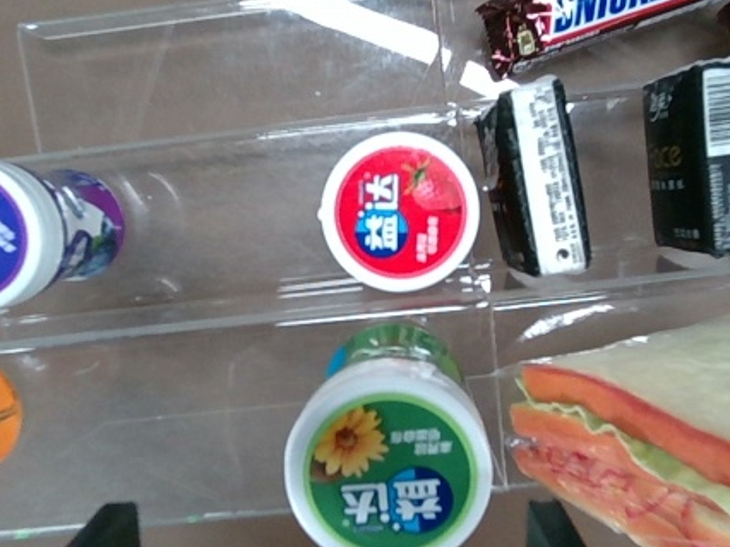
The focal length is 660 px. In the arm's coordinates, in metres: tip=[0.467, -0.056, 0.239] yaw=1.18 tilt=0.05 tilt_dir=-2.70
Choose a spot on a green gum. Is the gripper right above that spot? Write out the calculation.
Green gum: pixel (388, 463)
Going straight down, the gripper lands at: (347, 476)
Gap right in the image ≈ 0.011 m
Gap up in the image ≈ 0.004 m
Image right, in the arm's axes = (cos(yaw), sin(yaw)) = (cos(1.18), sin(1.18)) = (0.381, 0.925)
Image up, in the arm's axes = (-sin(yaw), cos(yaw)) = (-0.925, 0.381)
Move = gap right × image right + gap up × image up = 0.011 × (0.381, 0.925) + 0.004 × (-0.925, 0.381) = (0.000, 0.012) m
New position = tip + move = (0.467, -0.056) + (0.000, 0.012) = (0.467, -0.044) m
Length of the move = √(0.000² + 0.012²) = 0.012 m
Lined up (within 0.02 m)? 0.012 < 0.02, so yes
